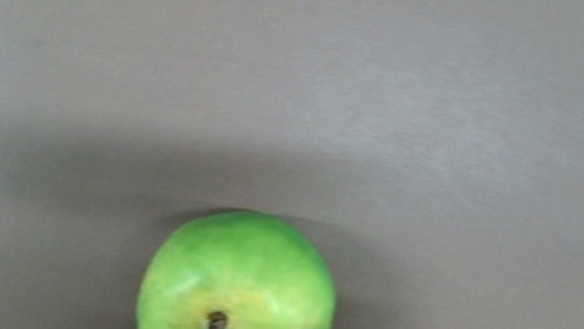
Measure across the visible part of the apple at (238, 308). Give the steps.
Physical size ≈ 7.5 cm
Edges: (139, 294), (331, 322)
Apparent size = √((331 − 139)² + (322 − 294)²) = 194 px
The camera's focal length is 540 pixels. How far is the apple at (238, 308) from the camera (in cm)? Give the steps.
Depth = focal length × physical size / apparent size = 540 × 7.5 / 194 = 20.9 cm
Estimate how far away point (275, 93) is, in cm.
24.7
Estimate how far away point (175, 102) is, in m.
0.247
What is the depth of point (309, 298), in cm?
20.5
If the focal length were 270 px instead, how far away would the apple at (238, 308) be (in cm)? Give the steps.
Depth = focal length × physical size / apparent size = 270 × 7.5 / 194 = 10.4 cm
